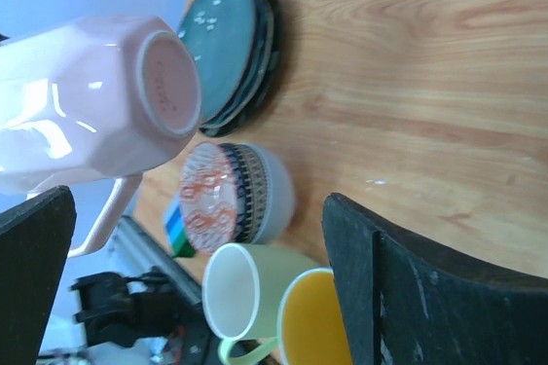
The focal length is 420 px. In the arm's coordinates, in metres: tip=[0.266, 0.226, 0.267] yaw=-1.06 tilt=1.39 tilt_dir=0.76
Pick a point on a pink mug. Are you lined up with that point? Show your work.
Pink mug: at (70, 104)
Going straight down, the gripper lands at: (508, 250)
Error right in the image: about -0.029 m
Error up in the image: about 0.038 m
Image right, in the arm's axes = (cos(yaw), sin(yaw)) = (cos(-1.06), sin(-1.06)) = (0.489, -0.872)
Image up, in the arm's axes = (-sin(yaw), cos(yaw)) = (0.872, 0.489)
Move = error right * image right + error up * image up = -0.029 * (0.489, -0.872) + 0.038 * (0.872, 0.489) = (0.019, 0.044) m
Goal = tip + move = (0.266, 0.226) + (0.019, 0.044) = (0.285, 0.270) m
Length of the move = sqrt(0.019^2 + 0.044^2) = 0.048 m
Lined up (within 0.02 m)? 0.048 >= 0.02, so no
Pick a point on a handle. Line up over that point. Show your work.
Handle: at (234, 362)
Going straight down, the gripper lands at: (508, 250)
Error right in the image: about -0.221 m
Error up in the image: about -0.079 m
Image right, in the arm's axes = (cos(yaw), sin(yaw)) = (cos(-1.06), sin(-1.06)) = (0.489, -0.872)
Image up, in the arm's axes = (-sin(yaw), cos(yaw)) = (0.872, 0.489)
Move = error right * image right + error up * image up = -0.221 * (0.489, -0.872) + (-0.079) * (0.872, 0.489) = (-0.177, 0.154) m
Goal = tip + move = (0.266, 0.226) + (-0.177, 0.154) = (0.089, 0.380) m
Length of the move = sqrt((-0.177)^2 + 0.154^2) = 0.235 m
Lined up already (within 0.02 m)? 0.235 >= 0.02, so no
